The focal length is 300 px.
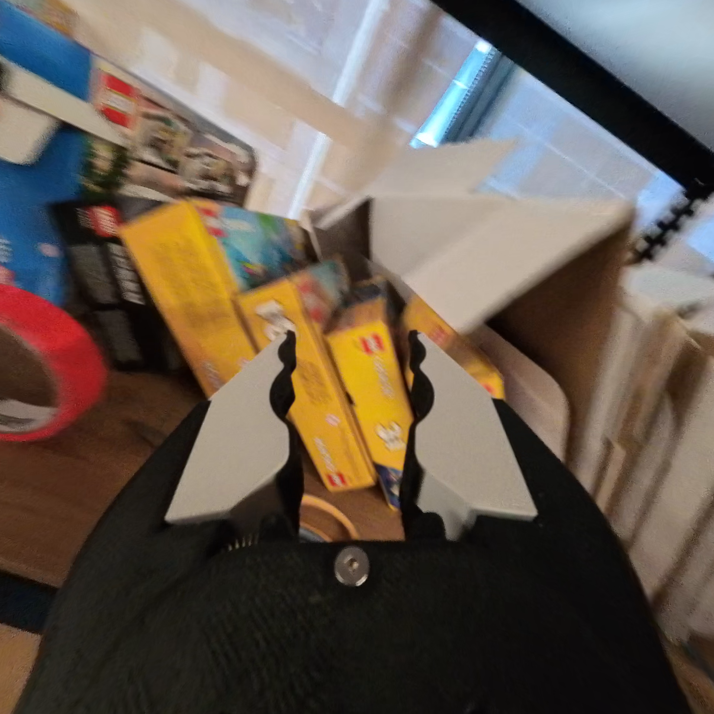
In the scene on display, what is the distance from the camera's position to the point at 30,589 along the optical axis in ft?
0.502

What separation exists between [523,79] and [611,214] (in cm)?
63.0

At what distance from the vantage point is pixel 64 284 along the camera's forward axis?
0.893 ft

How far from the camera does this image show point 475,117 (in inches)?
22.93

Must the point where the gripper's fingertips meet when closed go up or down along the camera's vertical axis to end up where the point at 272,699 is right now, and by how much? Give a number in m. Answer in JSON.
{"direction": "down", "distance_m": 0.056}

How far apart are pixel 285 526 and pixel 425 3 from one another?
766 mm

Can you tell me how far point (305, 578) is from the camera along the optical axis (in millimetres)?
49

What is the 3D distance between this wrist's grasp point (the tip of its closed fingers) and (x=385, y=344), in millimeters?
76

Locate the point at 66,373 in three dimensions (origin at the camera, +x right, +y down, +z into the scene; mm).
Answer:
(-166, 9, 170)

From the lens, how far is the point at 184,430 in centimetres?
8.1

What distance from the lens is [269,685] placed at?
1.52 inches

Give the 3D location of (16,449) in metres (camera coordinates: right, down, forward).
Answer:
(-0.213, 0.057, 0.187)

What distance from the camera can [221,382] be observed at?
246mm

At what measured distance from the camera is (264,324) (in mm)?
221

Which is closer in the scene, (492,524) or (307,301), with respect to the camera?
(492,524)

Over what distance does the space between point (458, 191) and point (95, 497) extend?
1.265ft

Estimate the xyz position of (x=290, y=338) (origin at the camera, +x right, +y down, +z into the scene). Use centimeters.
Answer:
(-2.8, -0.8, 12.4)

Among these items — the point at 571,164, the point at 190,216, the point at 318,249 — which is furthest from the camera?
the point at 571,164

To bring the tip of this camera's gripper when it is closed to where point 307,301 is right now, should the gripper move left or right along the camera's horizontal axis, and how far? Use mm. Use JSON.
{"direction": "left", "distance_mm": 37}

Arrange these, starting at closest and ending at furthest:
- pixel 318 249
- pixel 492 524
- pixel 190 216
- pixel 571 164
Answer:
pixel 492 524 < pixel 190 216 < pixel 318 249 < pixel 571 164

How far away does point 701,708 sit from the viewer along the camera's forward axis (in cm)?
27.2

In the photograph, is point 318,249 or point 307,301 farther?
point 318,249

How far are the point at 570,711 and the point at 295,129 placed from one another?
74.8cm

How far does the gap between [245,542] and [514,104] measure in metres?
0.789

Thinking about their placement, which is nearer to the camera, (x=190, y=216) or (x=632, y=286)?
(x=190, y=216)

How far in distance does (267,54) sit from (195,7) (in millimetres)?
129

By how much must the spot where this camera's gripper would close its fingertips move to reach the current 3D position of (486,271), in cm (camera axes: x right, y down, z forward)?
(7.5, -3.5, 1.7)
